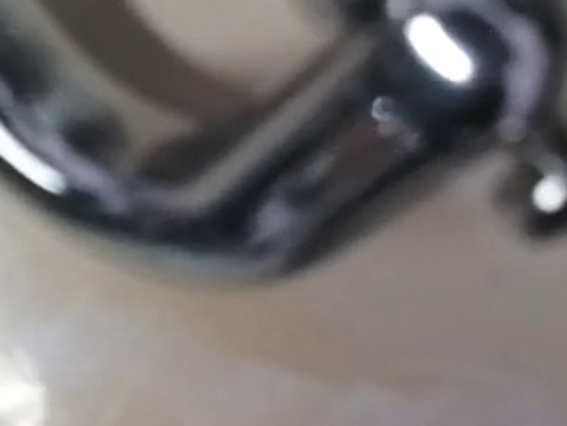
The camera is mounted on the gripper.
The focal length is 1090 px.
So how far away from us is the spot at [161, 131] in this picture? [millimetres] 70 millimetres
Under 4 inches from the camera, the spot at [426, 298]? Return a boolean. true
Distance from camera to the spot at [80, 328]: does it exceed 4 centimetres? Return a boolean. true
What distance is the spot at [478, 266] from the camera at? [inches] 3.2 inches
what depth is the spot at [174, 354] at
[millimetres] 84 millimetres
